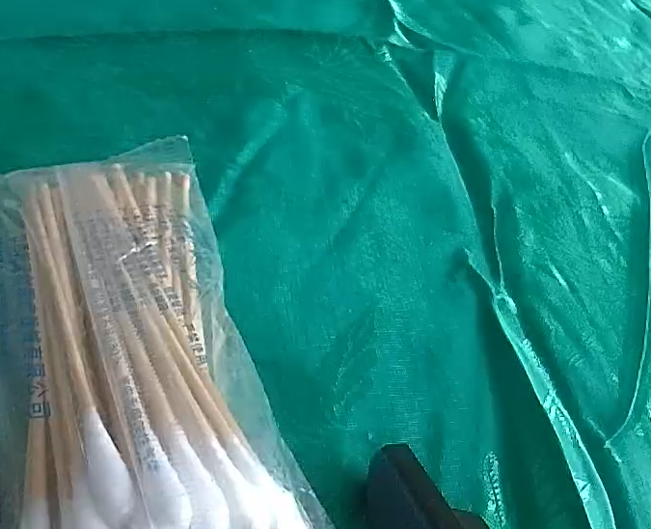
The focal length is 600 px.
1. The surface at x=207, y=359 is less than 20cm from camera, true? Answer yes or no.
yes
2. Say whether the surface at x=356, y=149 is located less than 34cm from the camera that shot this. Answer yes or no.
yes
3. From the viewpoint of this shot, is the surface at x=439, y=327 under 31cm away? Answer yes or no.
yes
